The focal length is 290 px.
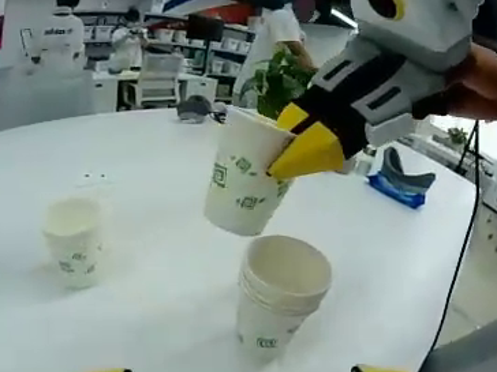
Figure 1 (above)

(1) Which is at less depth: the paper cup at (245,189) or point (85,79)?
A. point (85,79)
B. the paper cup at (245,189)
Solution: B. the paper cup at (245,189)
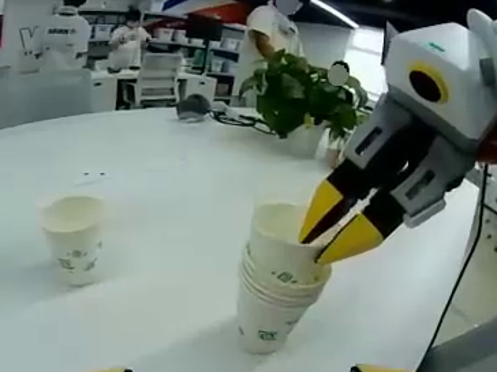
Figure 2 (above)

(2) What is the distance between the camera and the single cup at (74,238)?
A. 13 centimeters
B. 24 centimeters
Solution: B. 24 centimeters
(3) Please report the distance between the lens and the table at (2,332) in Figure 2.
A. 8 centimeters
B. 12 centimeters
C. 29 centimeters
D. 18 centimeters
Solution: D. 18 centimeters
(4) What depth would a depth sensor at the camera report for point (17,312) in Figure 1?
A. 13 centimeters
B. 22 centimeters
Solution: B. 22 centimeters
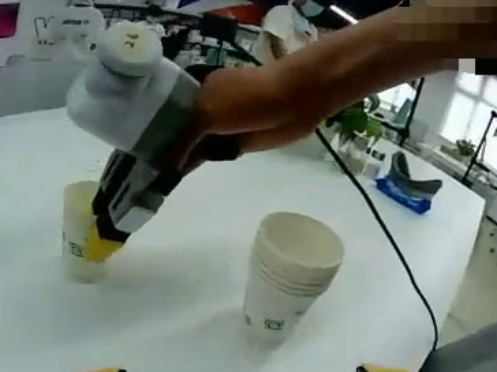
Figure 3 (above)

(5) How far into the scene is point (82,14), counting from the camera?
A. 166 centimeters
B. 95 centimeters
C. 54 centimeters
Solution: A. 166 centimeters
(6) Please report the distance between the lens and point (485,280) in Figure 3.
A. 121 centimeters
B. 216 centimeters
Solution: B. 216 centimeters
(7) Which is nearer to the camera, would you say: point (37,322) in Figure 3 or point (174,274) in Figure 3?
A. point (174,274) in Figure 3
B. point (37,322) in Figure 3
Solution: B. point (37,322) in Figure 3
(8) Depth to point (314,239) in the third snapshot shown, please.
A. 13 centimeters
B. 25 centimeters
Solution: B. 25 centimeters
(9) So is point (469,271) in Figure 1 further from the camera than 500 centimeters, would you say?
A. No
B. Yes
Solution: A. No
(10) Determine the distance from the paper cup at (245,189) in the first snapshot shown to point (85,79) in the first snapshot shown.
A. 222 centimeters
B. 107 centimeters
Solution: B. 107 centimeters
